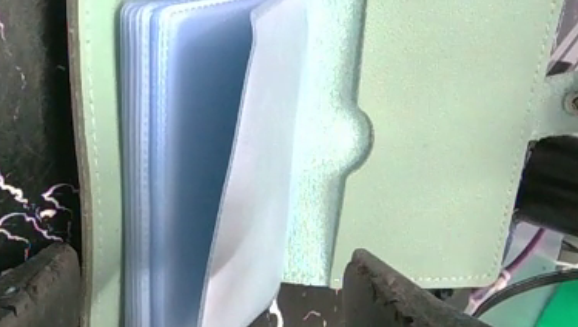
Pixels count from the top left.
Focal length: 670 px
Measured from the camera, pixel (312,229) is 20.9 cm away.
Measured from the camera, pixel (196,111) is 14.4 cm away.
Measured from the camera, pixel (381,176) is 20.5 cm away.
